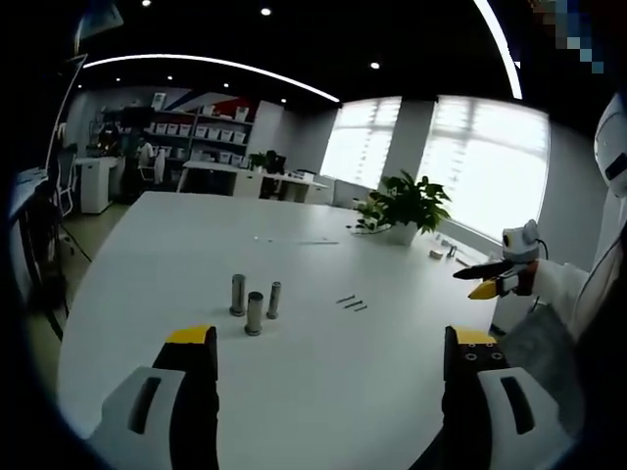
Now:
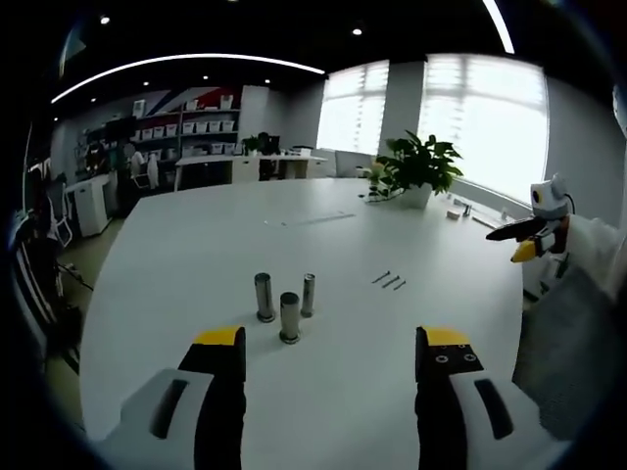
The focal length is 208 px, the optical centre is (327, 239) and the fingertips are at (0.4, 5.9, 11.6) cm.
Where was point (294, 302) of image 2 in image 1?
[258, 300]
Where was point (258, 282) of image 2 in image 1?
[234, 282]
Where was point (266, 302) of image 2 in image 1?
[239, 299]
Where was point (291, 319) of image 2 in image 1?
[255, 314]
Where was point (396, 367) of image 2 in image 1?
[345, 376]
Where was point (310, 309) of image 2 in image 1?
[274, 313]
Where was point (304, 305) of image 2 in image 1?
[269, 309]
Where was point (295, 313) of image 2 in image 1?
[259, 310]
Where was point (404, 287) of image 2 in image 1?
[364, 310]
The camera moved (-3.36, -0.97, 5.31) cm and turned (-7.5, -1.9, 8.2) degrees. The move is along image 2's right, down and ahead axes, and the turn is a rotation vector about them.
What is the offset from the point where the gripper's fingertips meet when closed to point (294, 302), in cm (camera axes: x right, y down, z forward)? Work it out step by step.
Same point in image 1: (258, 300)
Lens distortion: too large to triangulate
Depth by eye ~ 20.0 cm
Right of the camera ~ -3.3 cm
Down from the camera ~ 6.4 cm
Offset = (right, down, depth) - fingertips = (-3.3, 6.4, 20.0) - (0.4, 5.9, 11.6) = (-3.7, 0.5, 8.4) cm
Would the fingertips close on that exact spot? no
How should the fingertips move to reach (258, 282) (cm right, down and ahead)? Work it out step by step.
Same point in image 1: (234, 282)
Lens distortion: too large to triangulate
Depth by eye ~ 22.2 cm
Right of the camera ~ -7.8 cm
Down from the camera ~ 4.9 cm
Offset = (right, down, depth) - fingertips = (-7.8, 4.9, 22.2) - (0.4, 5.9, 11.6) = (-8.2, -1.0, 10.6) cm
Would the fingertips close on that exact spot? no
